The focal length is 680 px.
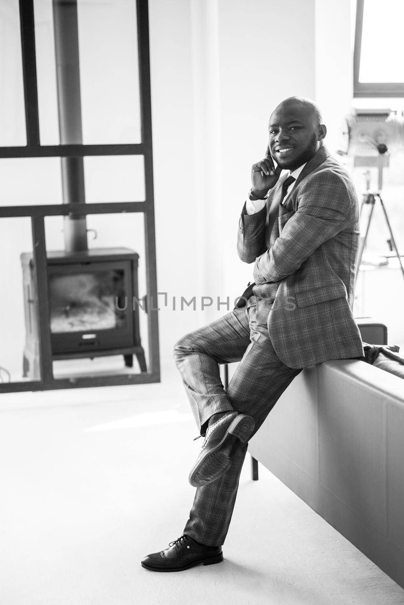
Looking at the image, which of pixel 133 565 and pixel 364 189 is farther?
pixel 364 189

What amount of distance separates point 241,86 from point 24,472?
237cm

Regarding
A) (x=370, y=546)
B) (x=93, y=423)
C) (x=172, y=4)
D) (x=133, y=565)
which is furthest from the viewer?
(x=172, y=4)

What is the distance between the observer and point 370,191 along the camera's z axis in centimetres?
397

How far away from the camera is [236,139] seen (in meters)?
3.86

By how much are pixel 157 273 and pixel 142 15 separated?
5.02ft

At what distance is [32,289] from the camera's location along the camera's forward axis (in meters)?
3.78

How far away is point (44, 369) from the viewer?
3.81m

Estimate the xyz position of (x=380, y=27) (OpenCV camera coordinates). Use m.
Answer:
(1.24, -1.91, 4.69)

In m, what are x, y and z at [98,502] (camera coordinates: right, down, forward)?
(-0.37, 0.72, 2.45)

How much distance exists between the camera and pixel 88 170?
12.3ft

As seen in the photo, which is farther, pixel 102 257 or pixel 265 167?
pixel 102 257

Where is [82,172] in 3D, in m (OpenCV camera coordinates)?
(-0.66, -0.72, 3.73)

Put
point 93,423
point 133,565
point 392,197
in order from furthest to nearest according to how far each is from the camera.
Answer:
point 392,197 > point 93,423 > point 133,565

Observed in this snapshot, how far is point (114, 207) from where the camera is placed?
376 cm

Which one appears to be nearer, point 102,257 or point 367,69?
point 102,257

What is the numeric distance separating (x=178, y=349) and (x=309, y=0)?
2.48m

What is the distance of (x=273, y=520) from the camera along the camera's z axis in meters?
2.28

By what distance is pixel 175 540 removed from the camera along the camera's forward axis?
2113 millimetres

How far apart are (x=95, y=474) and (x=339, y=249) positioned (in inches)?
54.6

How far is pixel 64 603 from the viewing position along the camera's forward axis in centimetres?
182

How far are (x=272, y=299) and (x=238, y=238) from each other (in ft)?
1.00

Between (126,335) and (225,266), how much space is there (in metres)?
0.70
